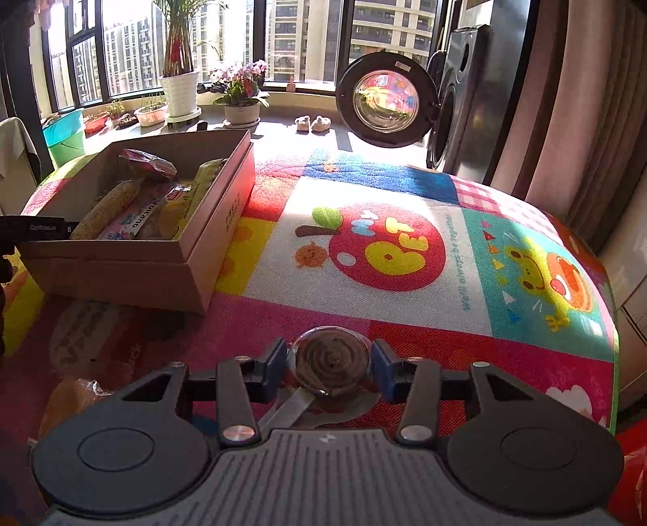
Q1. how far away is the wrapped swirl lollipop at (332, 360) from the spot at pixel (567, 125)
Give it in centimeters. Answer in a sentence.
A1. The distance is about 56.9 cm.

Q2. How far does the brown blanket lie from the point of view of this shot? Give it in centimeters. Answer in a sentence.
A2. I can't see the brown blanket here.

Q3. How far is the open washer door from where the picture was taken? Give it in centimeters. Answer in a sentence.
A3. It's 135.5 cm away.

